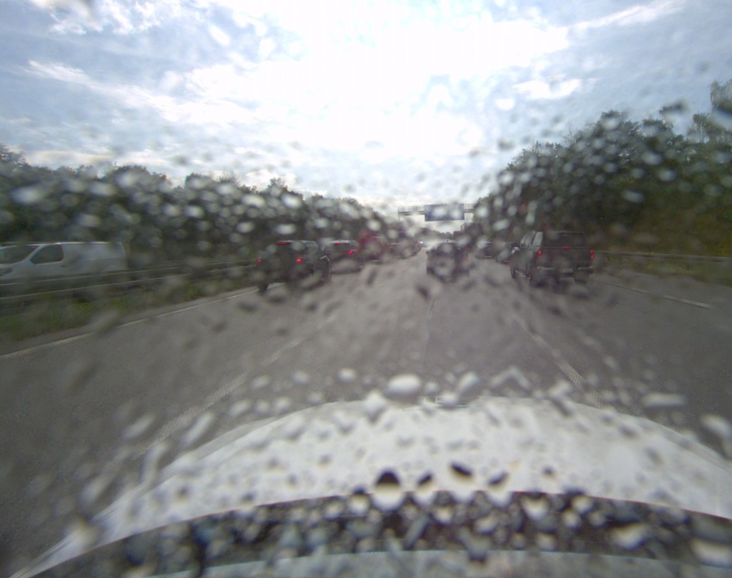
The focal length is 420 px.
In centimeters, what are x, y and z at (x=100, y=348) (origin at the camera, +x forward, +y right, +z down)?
(709, -379, 80)

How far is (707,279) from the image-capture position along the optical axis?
1292 cm

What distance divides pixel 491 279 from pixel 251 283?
894 cm

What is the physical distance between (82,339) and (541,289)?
10668 millimetres

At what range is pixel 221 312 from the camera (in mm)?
10015

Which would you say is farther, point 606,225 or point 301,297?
point 606,225

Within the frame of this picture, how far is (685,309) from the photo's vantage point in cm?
773

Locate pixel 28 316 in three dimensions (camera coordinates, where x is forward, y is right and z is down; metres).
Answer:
(8.80, -5.88, 0.40)

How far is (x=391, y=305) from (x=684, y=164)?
1653 inches

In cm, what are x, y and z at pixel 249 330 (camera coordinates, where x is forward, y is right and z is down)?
(797, -195, 67)

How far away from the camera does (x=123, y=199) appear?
71435mm

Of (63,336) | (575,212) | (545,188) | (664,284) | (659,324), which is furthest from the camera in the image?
(545,188)

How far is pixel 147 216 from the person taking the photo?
8469 cm

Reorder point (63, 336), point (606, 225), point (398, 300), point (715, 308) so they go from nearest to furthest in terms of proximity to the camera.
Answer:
point (715, 308), point (63, 336), point (398, 300), point (606, 225)

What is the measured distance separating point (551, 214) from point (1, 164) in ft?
249

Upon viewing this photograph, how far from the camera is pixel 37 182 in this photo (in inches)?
2737

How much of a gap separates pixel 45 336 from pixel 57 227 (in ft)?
242

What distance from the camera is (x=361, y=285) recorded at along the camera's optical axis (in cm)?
1509

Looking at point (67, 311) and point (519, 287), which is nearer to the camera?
point (67, 311)

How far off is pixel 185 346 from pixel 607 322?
692 cm

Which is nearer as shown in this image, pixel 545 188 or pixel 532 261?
pixel 532 261

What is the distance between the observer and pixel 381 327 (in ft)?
25.0

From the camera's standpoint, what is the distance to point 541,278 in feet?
39.1
